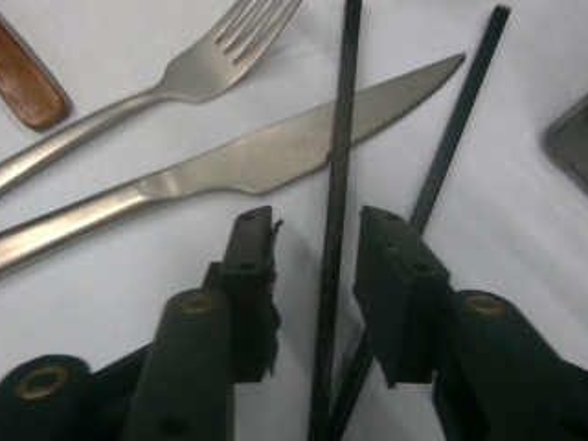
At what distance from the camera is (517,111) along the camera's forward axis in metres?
0.15

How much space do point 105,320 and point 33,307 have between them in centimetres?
2.2

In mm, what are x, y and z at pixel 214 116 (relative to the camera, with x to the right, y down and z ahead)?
(-28, -37, 139)

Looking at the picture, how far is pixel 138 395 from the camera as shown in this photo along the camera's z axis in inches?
1.97

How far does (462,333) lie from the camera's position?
0.06 meters

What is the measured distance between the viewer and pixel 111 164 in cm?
13.0

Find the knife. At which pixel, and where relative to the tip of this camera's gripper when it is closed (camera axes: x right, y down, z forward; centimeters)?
[256, 166], offset (-1.6, -2.4, 2.0)

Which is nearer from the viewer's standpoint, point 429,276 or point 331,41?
point 429,276

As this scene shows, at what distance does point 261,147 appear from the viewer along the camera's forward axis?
0.14 m

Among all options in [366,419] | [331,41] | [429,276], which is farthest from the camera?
[331,41]

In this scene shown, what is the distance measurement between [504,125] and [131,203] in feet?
0.43

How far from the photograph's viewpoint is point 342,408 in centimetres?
11.1

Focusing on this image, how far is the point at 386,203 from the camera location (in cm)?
13.3

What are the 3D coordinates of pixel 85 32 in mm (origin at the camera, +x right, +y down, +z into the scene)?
(-79, -72, 148)

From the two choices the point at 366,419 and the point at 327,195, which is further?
the point at 327,195

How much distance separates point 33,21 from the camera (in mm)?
148

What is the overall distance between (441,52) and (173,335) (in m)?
0.15

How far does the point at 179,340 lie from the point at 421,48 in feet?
0.47

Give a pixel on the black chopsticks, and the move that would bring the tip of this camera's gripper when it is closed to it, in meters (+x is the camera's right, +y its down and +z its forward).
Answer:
(339,184), offset (0.011, -0.018, 0.018)
